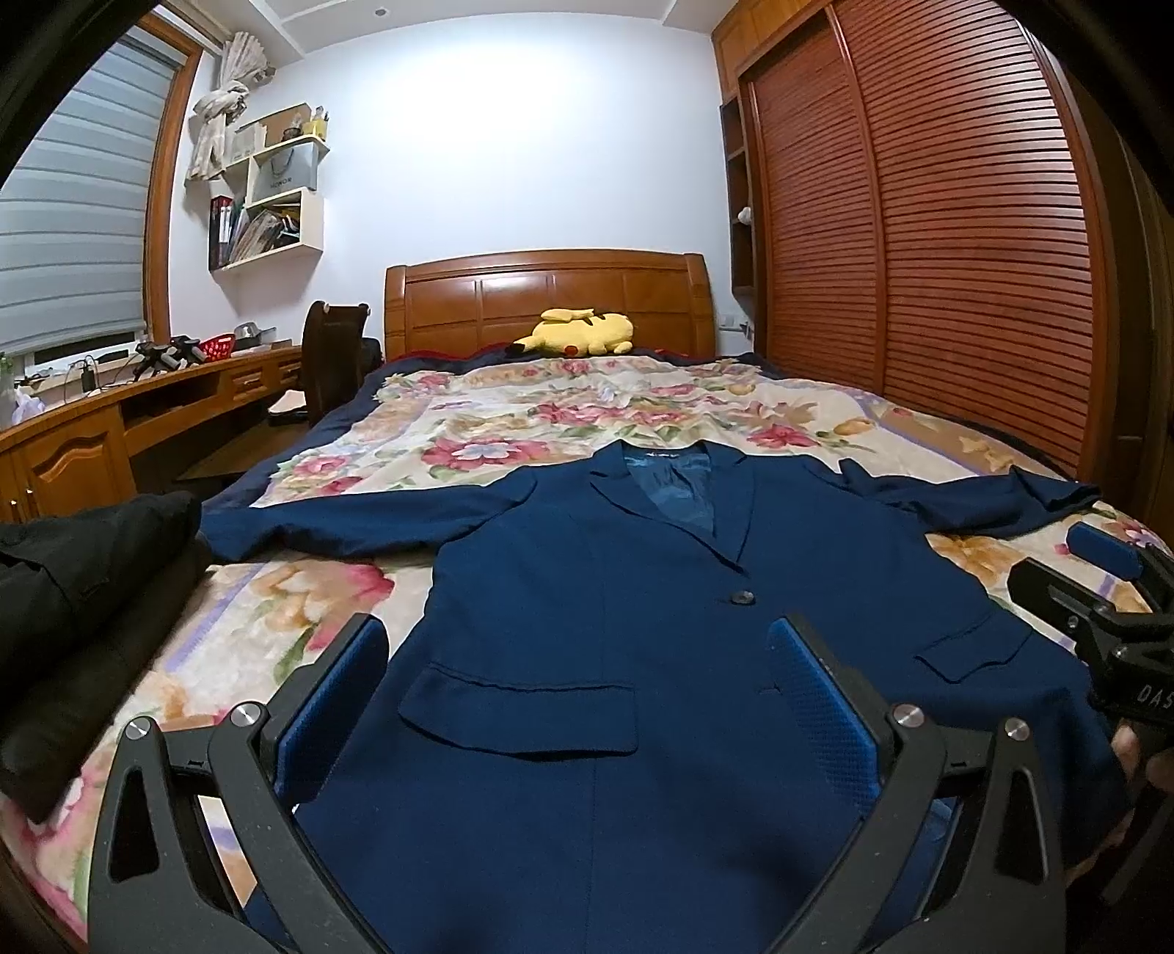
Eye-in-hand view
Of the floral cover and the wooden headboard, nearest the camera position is the floral cover.
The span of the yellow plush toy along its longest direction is 15 inches.
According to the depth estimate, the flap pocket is 8 inches from the camera.
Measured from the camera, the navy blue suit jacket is 12 inches away.
